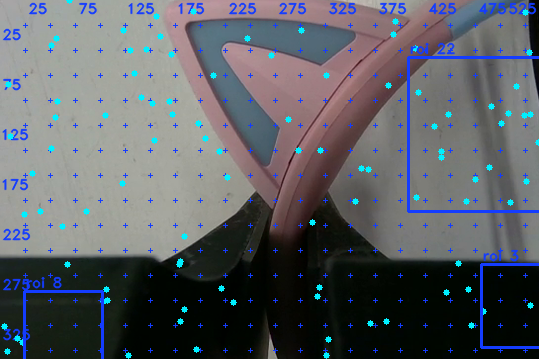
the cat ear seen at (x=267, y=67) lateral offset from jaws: Left by 0.4cm
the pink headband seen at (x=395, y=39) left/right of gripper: Right
